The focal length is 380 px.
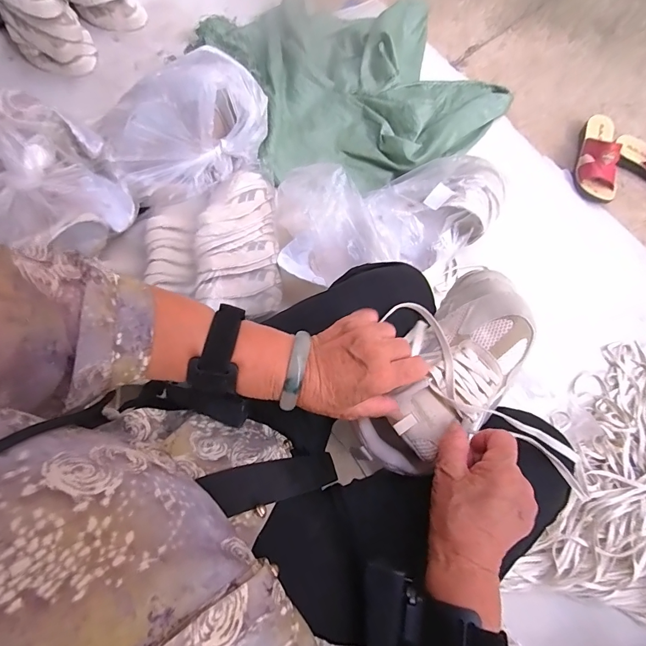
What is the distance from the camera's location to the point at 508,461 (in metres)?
0.29

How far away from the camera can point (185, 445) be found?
0.971ft

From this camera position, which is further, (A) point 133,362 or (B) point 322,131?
(B) point 322,131

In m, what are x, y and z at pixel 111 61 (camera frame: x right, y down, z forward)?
(-0.597, -0.740, 1.073)

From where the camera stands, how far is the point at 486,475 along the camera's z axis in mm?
284

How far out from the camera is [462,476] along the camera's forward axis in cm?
29.5

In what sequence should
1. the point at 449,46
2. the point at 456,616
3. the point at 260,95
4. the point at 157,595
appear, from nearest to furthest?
the point at 157,595 < the point at 456,616 < the point at 260,95 < the point at 449,46

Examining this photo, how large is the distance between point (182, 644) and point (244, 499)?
11.5 centimetres

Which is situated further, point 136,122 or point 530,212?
point 530,212

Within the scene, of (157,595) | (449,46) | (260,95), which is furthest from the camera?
(449,46)

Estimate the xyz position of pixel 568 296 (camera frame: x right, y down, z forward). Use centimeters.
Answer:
(54.5, -5.9, 84.3)

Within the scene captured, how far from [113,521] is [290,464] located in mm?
177

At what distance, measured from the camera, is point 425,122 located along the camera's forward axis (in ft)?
2.98

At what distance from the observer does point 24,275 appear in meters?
0.23

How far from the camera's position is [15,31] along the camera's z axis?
3.340 feet

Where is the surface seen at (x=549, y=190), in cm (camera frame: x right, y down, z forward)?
(54.3, -31.9, 91.2)

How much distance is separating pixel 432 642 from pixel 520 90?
121.1cm

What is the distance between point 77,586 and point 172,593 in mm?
40

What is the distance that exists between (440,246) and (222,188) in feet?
1.54

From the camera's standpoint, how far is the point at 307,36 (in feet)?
3.35

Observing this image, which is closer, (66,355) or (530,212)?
(66,355)

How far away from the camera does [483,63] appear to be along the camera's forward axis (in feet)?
3.43

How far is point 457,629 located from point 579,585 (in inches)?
24.69
